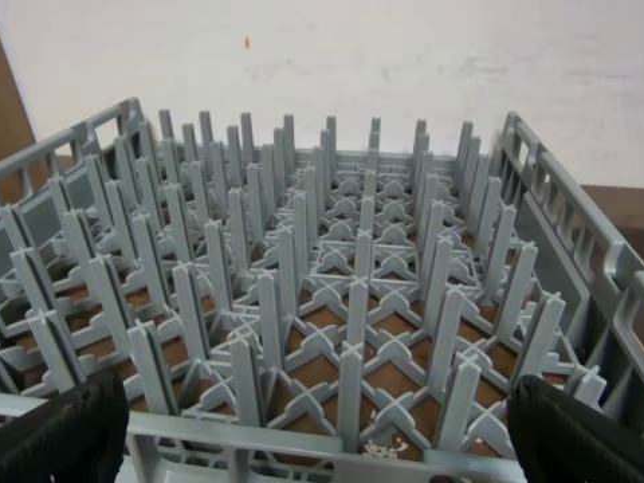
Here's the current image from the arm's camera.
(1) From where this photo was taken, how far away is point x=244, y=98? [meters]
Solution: roughly 0.588 m
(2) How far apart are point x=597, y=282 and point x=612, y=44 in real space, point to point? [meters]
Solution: roughly 0.369 m
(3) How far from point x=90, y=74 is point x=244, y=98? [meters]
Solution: roughly 0.222 m
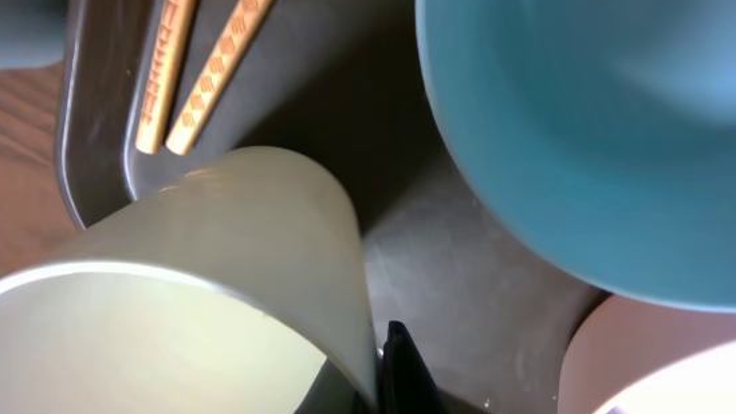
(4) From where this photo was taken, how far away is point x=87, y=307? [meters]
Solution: roughly 0.104 m
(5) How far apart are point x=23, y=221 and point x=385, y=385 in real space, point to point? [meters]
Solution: roughly 0.187 m
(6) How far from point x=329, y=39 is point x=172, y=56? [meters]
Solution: roughly 0.050 m
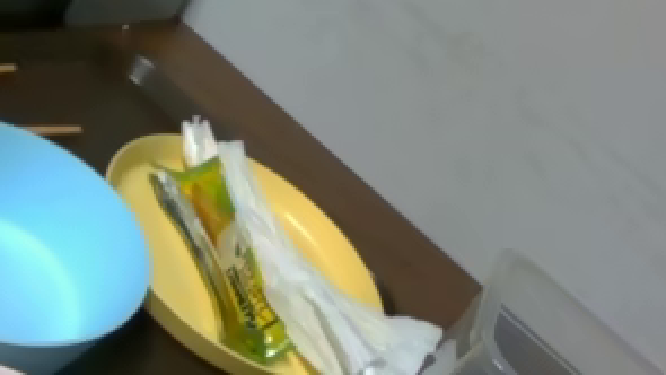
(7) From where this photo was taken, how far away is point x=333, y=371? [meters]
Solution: roughly 0.380 m
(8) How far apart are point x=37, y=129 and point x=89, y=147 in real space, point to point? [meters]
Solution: roughly 0.033 m
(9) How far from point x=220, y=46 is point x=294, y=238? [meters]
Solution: roughly 0.257 m
